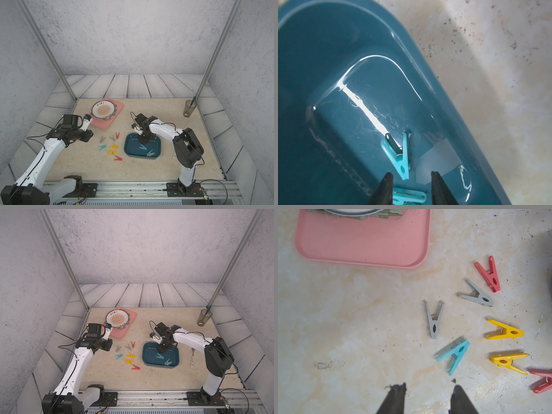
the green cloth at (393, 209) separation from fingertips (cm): 25
